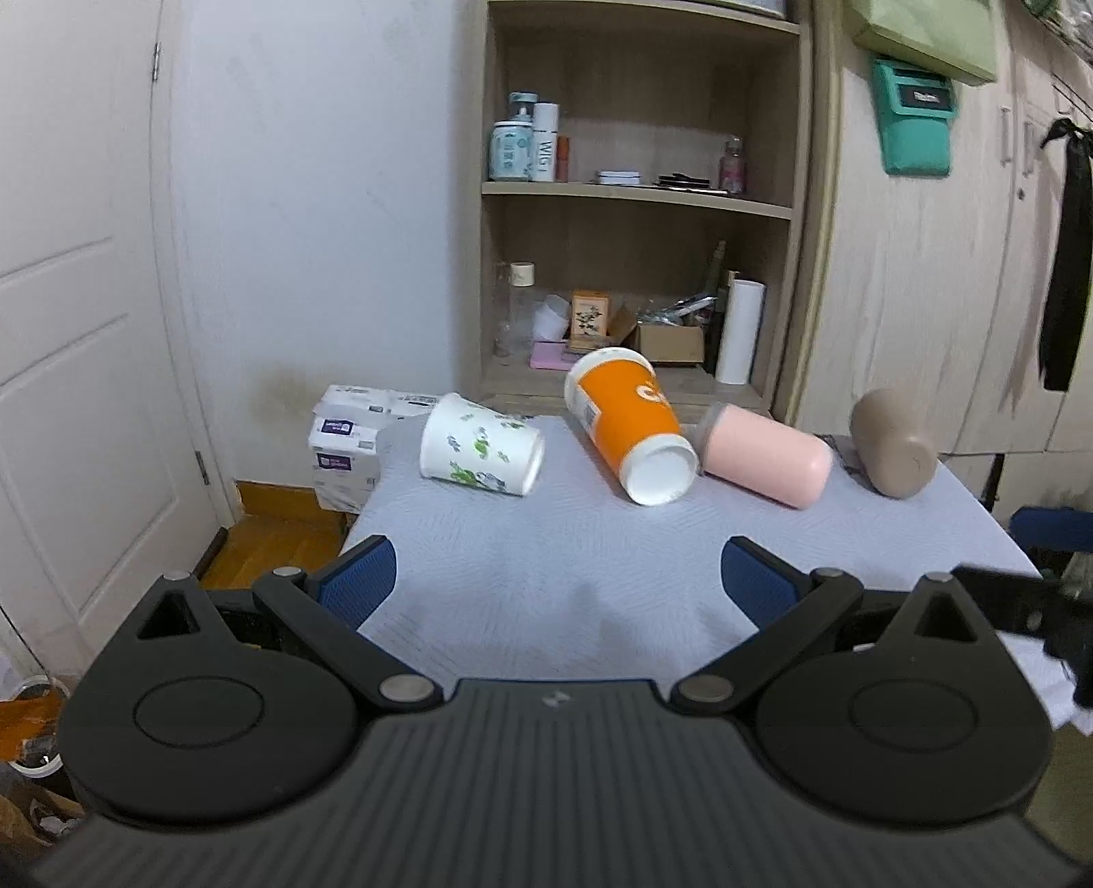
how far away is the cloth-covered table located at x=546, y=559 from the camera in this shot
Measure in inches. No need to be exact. 13 in
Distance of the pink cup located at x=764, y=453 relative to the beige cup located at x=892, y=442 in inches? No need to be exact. 5 in
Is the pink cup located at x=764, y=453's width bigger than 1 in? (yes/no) Yes
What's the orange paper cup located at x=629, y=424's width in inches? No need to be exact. 3 in
